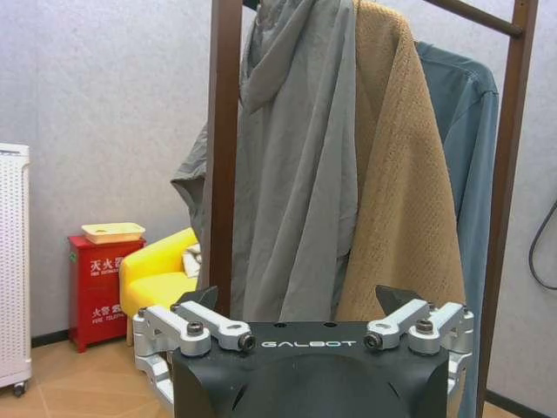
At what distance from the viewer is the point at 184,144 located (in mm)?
2270

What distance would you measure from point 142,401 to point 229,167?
1264 millimetres

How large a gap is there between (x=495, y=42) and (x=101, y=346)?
2.377 meters

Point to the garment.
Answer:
(466,148)

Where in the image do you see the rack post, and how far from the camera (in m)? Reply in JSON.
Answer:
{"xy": [224, 131], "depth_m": 0.438}

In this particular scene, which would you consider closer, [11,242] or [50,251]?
[11,242]

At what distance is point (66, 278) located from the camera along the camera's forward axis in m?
1.827

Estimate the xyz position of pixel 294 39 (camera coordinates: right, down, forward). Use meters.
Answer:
(0.015, -0.185, 0.363)

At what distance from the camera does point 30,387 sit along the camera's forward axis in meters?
1.355

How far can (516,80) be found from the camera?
0.718 meters

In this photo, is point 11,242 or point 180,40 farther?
point 180,40

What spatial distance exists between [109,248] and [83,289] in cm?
22.1

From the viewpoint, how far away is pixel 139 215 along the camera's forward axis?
2.103 metres

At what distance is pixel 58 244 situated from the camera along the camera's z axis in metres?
1.816

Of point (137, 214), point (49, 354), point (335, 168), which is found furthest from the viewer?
point (137, 214)

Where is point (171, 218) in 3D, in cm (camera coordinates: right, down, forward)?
(-70.3, 3.0, 220.5)

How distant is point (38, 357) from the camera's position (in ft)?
5.093

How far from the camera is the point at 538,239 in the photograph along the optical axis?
4.818 feet

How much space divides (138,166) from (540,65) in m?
2.100
